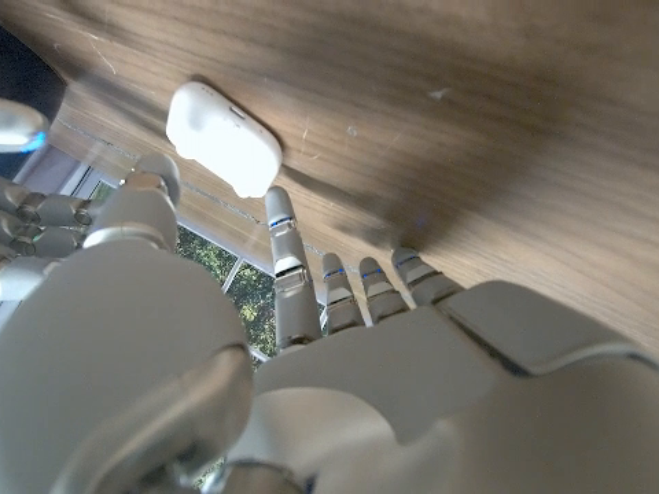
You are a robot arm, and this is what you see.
(1) i need the depth for the point at (229,100)
Answer in inches.
Solution: 5.1 in
(2) Judging from the image, how far is the point at (21,221) from the point at (249,110) in inches?
Solution: 6.6 in
(3) Which is the more faraway one, the point at (21,221) or the point at (656,239)?
Solution: the point at (21,221)
